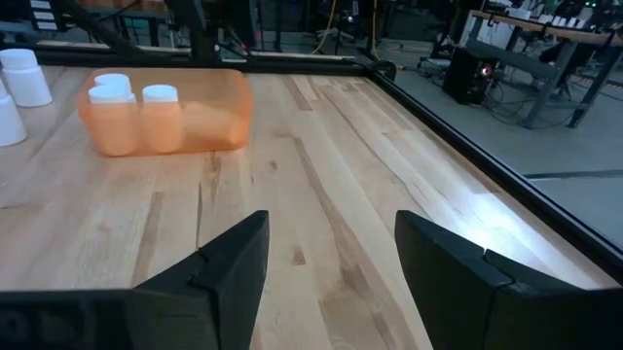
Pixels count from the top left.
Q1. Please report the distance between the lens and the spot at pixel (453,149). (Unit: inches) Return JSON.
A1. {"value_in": 18.5}

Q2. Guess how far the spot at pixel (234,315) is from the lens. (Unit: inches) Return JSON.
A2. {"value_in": 2.7}

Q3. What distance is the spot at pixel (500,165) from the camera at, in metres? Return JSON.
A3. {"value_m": 0.405}

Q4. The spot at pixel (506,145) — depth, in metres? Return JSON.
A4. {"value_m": 2.438}

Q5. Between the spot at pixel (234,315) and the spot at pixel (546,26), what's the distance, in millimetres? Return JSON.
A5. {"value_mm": 3399}

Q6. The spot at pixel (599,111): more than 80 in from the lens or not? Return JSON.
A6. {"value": true}

